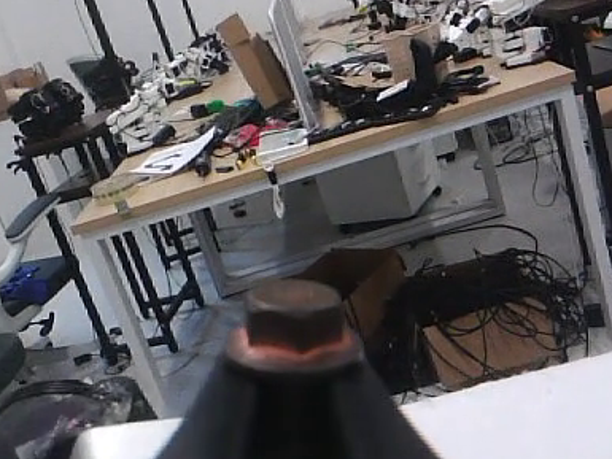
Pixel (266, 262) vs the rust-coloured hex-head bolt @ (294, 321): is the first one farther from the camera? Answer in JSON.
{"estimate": true}
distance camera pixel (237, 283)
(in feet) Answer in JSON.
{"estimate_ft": 10.5}
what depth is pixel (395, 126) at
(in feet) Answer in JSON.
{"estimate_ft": 5.8}
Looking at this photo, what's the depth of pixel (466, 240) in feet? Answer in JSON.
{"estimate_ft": 9.6}
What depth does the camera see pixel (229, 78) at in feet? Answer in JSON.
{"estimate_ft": 10.7}
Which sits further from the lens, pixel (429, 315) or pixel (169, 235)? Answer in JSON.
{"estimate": "pixel (169, 235)"}
